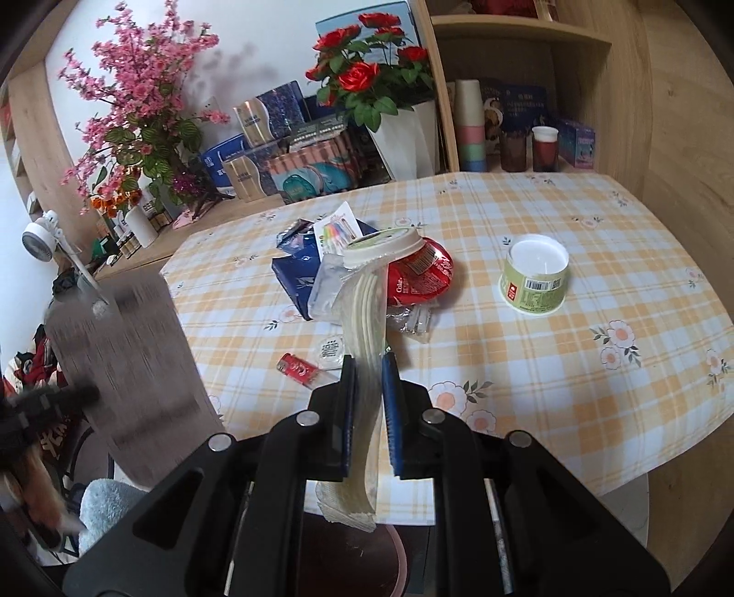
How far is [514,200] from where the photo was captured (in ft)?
1.437

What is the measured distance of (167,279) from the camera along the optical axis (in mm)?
574

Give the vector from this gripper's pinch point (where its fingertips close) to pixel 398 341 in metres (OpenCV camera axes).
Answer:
(0.031, 0.013, 0.164)

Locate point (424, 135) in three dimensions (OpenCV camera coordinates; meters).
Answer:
(0.123, -0.343, 0.536)

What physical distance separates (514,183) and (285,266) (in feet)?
1.512

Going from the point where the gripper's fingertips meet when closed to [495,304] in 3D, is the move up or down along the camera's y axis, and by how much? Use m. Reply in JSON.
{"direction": "up", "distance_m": 0.025}

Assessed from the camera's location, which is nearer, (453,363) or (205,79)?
(453,363)

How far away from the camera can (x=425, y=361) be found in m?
0.268

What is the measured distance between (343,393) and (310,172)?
2.039ft

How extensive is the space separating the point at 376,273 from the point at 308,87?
927mm

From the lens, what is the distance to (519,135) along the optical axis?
1.709 feet

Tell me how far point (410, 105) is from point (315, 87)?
18.91 inches

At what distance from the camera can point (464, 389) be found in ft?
0.772

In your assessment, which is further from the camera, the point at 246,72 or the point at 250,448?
the point at 246,72

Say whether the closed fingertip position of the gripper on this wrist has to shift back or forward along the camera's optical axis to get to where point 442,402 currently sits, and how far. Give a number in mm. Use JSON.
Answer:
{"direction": "forward", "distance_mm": 104}

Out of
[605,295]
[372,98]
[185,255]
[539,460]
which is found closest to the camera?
[539,460]

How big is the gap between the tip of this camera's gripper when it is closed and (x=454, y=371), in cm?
15.1

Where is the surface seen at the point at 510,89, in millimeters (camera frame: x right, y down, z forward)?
(411, -588, 576)

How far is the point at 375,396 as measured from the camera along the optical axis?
0.122 meters

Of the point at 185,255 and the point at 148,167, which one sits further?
the point at 148,167

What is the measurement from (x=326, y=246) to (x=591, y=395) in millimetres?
373

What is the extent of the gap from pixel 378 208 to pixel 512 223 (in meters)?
0.247

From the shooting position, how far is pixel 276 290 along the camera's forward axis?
41.2 centimetres

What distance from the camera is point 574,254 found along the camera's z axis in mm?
311

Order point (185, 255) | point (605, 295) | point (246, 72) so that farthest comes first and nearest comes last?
point (246, 72)
point (185, 255)
point (605, 295)

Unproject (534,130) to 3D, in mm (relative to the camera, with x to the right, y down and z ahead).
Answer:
(385, -379, 490)

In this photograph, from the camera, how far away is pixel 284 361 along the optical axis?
11.67 inches
